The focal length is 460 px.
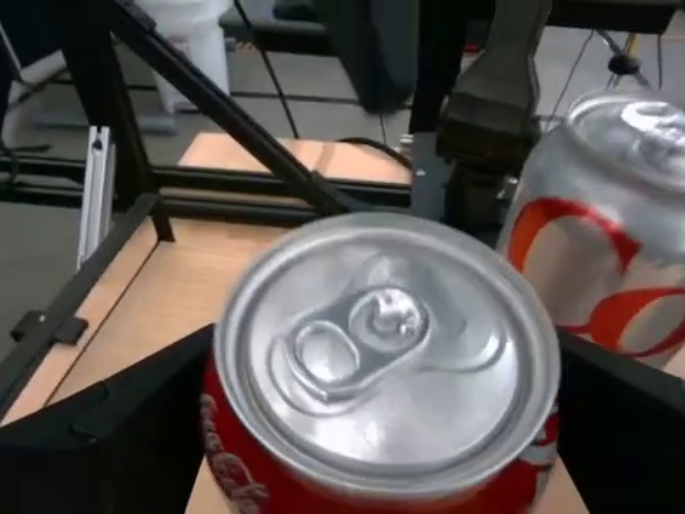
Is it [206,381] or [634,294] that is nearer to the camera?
[206,381]

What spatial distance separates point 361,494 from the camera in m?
0.06

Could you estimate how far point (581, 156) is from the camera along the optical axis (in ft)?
0.42

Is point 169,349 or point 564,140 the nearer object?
point 169,349

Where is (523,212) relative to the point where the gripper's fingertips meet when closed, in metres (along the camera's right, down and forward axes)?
(0.047, -0.033, 0.035)

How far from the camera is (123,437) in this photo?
0.06 meters

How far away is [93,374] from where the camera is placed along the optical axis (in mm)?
374

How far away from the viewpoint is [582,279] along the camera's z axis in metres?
0.13

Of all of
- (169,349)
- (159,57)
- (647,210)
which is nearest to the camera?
(169,349)

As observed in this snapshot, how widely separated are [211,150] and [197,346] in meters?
0.56

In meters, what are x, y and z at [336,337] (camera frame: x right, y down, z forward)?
(-0.001, 0.013, 0.074)

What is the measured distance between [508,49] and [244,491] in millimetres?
409

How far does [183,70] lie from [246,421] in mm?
396

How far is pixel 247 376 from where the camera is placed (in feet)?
0.23

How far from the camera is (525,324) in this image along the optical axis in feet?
0.25

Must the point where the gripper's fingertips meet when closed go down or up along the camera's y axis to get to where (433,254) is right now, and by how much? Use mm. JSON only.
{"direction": "up", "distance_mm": 19}

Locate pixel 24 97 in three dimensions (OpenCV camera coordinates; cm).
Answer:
(-172.4, -86.3, 245.1)

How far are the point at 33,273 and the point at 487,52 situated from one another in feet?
5.53

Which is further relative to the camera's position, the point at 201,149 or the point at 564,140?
the point at 201,149

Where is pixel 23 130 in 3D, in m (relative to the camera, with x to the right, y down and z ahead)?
(-1.565, -0.619, 2.216)

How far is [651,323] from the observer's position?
0.423ft

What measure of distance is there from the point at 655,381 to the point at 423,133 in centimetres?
55.2

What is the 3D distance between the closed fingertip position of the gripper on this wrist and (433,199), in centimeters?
40.4

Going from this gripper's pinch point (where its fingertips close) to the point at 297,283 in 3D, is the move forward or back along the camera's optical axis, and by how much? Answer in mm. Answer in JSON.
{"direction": "back", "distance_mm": 29}

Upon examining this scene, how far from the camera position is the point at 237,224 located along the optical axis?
50.9 cm

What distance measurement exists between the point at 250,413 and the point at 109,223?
45.1 centimetres

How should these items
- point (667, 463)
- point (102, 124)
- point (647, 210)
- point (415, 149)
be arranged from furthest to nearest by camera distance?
point (415, 149) > point (102, 124) > point (647, 210) > point (667, 463)
